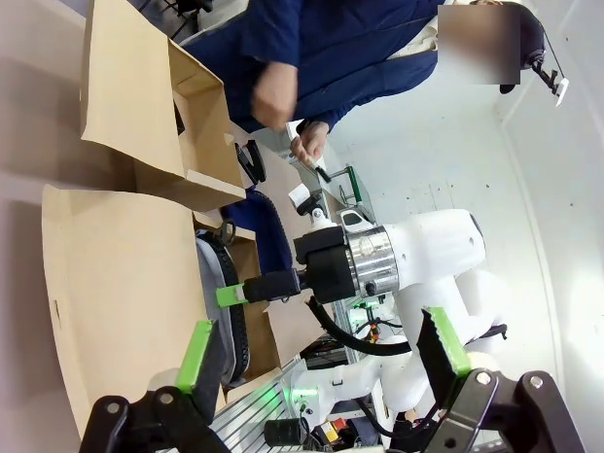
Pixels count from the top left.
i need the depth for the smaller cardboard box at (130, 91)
The depth is 33.0 cm.
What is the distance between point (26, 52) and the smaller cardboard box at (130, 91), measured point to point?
It comes to 16.5 cm.
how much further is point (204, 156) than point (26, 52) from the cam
Looks like 33.0 cm.
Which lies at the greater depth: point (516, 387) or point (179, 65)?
My answer is point (179, 65).
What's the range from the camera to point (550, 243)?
Estimated at 295.8 cm.
